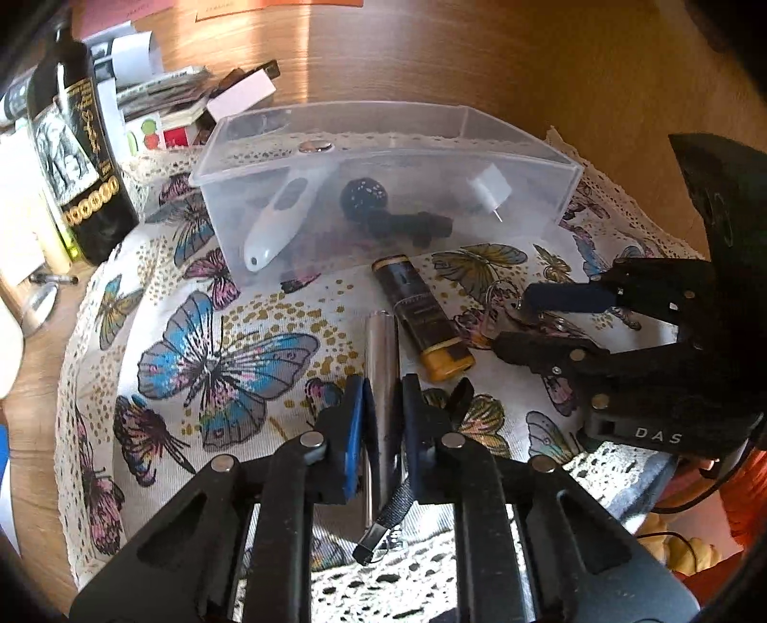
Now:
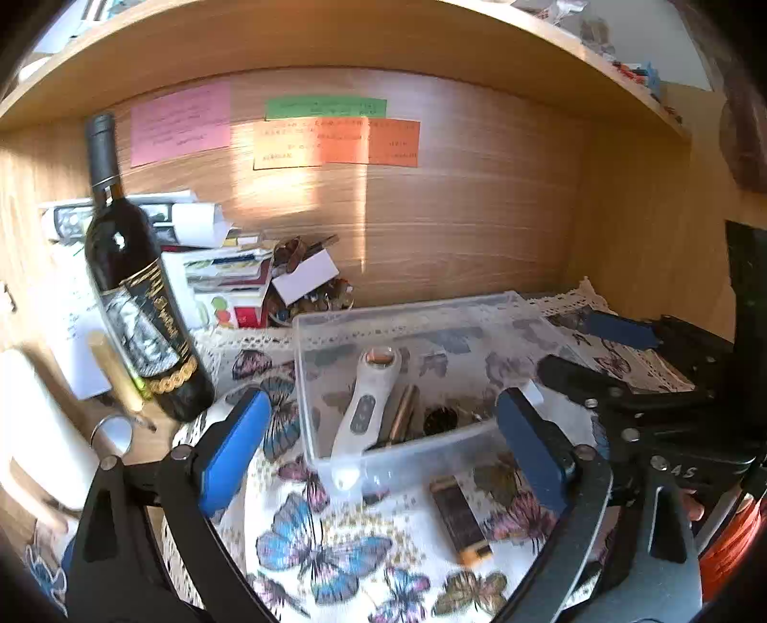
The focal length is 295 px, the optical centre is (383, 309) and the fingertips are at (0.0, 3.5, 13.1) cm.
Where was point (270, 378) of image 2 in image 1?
[194, 194]
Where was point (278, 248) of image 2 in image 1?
[216, 83]
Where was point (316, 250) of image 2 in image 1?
[253, 72]
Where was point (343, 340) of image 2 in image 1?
[280, 157]
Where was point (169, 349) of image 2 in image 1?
[89, 164]
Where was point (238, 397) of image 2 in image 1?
[158, 215]
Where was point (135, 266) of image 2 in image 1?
[68, 82]
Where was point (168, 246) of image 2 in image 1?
[104, 79]
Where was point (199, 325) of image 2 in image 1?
[126, 154]
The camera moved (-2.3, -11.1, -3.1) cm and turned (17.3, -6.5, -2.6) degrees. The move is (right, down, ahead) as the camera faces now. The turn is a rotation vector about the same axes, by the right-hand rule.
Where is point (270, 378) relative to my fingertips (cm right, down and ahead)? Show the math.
Same point in image 1: (194, 194)
Lens distortion: too large to triangulate
Depth by eye ≈ 27.9 cm
Right of the camera ≈ -11.6 cm
Down from the camera ≈ 7.0 cm
Offset = (right, down, depth) - fingertips = (-11.6, 7.0, 27.9) - (0.0, 3.5, 13.1) = (-11.6, 3.5, 14.8) cm
Between the fingers? no
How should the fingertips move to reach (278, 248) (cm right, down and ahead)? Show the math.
Same point in image 1: (216, 83)
Lens distortion: too large to triangulate
Depth by eye ≈ 33.3 cm
Right of the camera ≈ -12.6 cm
Down from the camera ≈ -7.4 cm
Offset = (right, down, depth) - fingertips = (-12.6, -7.4, 33.3) - (0.0, 3.5, 13.1) = (-12.6, -10.9, 20.2) cm
Between the fingers? no
